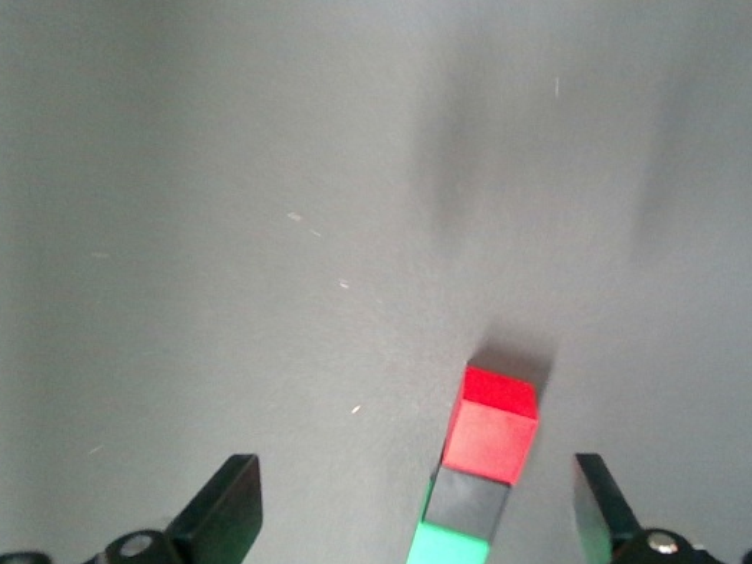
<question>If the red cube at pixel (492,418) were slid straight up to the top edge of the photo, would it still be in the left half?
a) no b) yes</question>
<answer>a</answer>
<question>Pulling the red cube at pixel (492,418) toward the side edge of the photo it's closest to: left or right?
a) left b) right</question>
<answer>b</answer>
